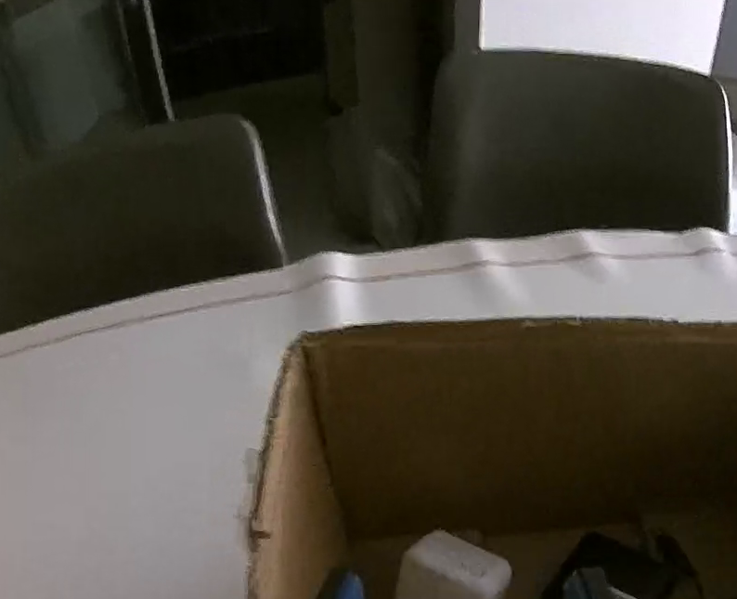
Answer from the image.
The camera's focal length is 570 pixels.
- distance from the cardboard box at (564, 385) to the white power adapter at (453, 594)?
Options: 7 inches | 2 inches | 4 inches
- 4 inches
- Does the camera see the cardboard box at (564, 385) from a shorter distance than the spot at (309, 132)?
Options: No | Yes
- Yes
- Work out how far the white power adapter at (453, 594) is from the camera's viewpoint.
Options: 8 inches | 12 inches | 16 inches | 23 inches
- 8 inches
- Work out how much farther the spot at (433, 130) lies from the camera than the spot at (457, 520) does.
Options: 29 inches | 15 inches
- 15 inches
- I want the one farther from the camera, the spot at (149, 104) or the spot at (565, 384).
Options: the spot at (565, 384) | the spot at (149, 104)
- the spot at (149, 104)
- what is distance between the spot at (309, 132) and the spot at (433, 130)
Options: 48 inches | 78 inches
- 78 inches
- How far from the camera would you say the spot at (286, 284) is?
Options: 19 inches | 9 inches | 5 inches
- 19 inches
